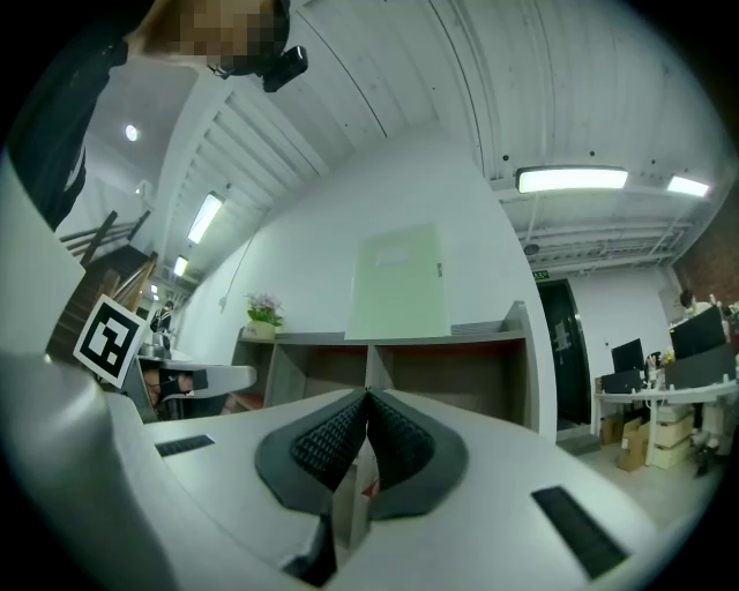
i need the depth for the spot at (310, 299)
Answer: 71.1 cm
How much distance separates the camera from the spot at (402, 242)?
Answer: 45.9 cm
distance camera the spot at (256, 363)
Answer: 67.5 cm
i need the depth for the spot at (516, 244)
Answer: 38.9 cm
quick q: the spot at (505, 343) under 10 cm from the cam? Yes or no?
Answer: no
depth from camera for the spot at (249, 202)
Answer: 184.2 cm
